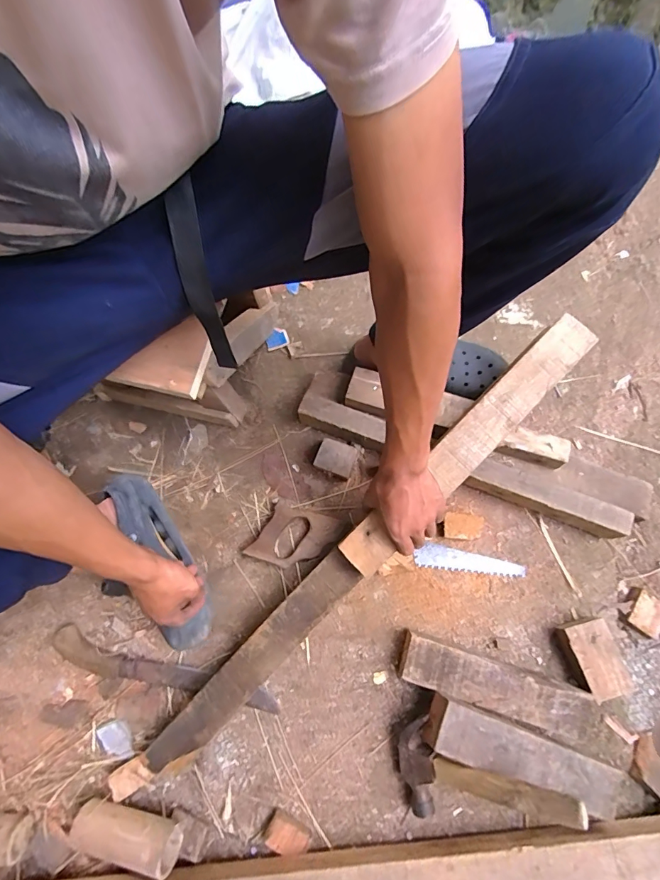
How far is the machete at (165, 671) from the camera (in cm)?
63.3
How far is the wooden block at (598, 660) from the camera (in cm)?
60.5
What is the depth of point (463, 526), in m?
0.655
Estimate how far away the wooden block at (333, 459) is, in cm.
70.4
